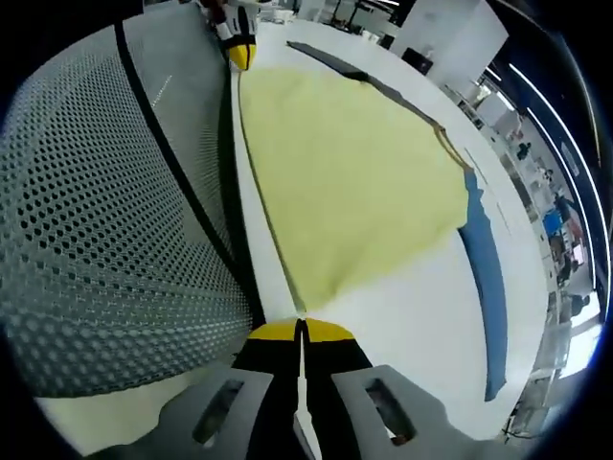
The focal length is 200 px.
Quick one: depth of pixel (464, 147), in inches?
15.3 inches
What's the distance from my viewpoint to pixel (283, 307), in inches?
5.0 inches
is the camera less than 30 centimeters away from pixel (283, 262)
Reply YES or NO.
YES
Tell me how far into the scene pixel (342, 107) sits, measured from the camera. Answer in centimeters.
25.7 centimeters
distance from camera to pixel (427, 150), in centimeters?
27.7 centimeters
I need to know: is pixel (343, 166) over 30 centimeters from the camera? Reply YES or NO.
NO
